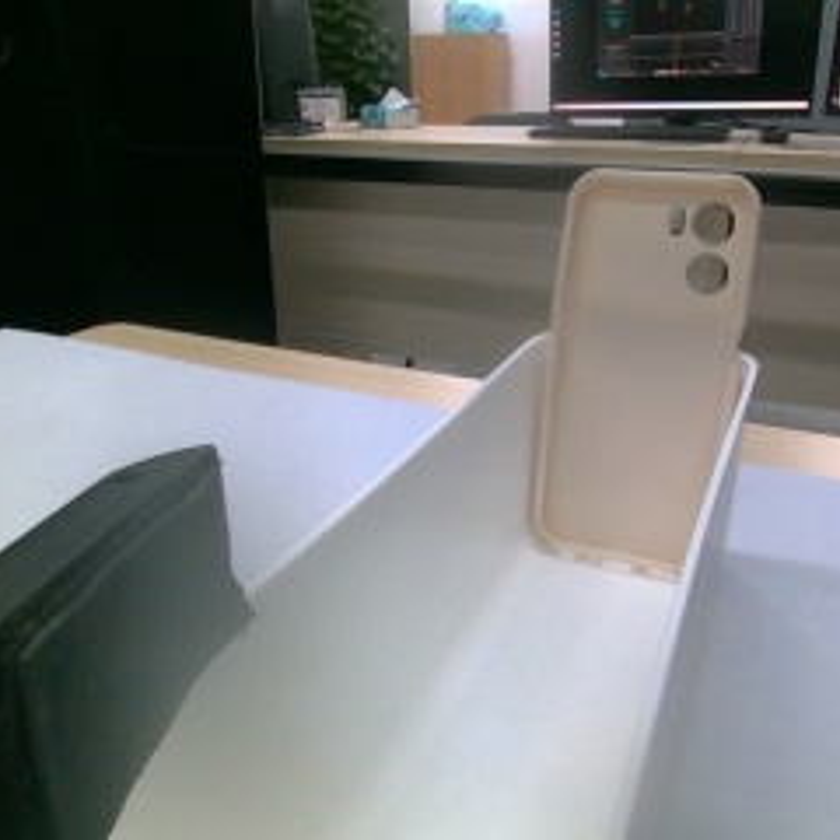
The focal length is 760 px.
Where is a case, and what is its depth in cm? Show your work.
Position in the image: (638, 393)
Edge pixels: (624, 565), (668, 172)
Size in the image = sqrt((668 - 624)**2 + (565 - 172)**2) = 395 px
Physical size ~ 17.1 cm
Distance from the camera = focal length * physical size / size in the image = 760 * 17.1 / 395 = 32.9 cm
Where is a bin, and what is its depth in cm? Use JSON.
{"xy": [460, 701], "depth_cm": 27.0}
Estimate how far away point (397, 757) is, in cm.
24.4
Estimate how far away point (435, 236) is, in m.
1.67
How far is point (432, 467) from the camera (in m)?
0.25
